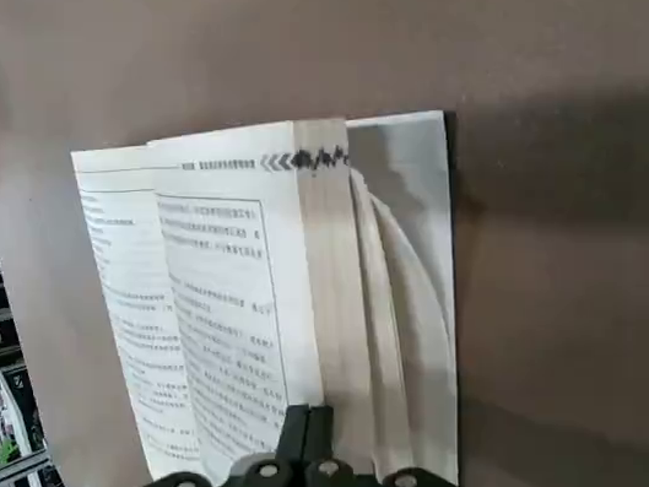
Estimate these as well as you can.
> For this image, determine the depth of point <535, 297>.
Measured from the camera, point <535, 297> is 13.2 cm away.
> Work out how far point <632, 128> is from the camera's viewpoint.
The distance between the lens and point <632, 128> is 10.7 cm.
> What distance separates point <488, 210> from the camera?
Point <488, 210> lies at roughly 13.8 cm from the camera.
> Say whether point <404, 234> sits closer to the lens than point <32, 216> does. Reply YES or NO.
YES
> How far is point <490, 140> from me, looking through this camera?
The camera sees point <490, 140> at a depth of 13.4 cm.
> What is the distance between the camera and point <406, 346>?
The estimated depth of point <406, 346> from the camera is 16.1 cm.
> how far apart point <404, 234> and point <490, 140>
The Euclidean distance from point <404, 234> to point <490, 140> measures 4.0 cm.
